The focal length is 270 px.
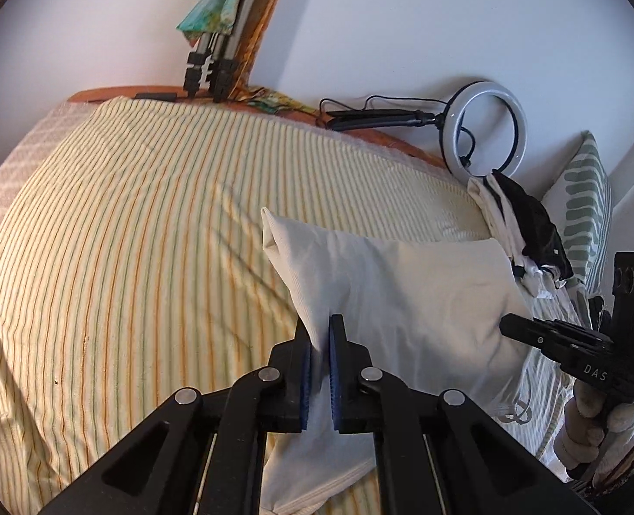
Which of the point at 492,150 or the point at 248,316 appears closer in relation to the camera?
the point at 248,316

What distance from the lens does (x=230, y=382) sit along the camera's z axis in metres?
0.142

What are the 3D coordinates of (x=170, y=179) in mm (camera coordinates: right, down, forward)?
(-136, -72, 216)

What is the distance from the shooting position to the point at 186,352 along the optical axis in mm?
143

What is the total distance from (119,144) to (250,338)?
0.840ft

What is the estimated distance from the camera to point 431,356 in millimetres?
163

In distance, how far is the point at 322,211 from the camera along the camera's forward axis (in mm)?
259

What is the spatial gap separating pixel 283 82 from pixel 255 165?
0.752 feet

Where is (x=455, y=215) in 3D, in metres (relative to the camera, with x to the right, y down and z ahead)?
(0.218, -0.065, 0.378)

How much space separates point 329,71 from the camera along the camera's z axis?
37.6 cm

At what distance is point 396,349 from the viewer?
0.157 m

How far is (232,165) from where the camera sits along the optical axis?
0.839ft

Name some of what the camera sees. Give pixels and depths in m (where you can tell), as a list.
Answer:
- tripod [223, 72]: 0.300 m
- patterned pillow [586, 209]
- ring light [483, 124]
- cream garment [386, 292]: 0.173 m
- striped bedspread [121, 239]: 0.166 m

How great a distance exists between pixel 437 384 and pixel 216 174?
0.855ft

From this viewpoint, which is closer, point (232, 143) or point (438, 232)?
point (232, 143)

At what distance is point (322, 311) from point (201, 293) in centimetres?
9.0

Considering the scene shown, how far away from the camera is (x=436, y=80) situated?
390 mm
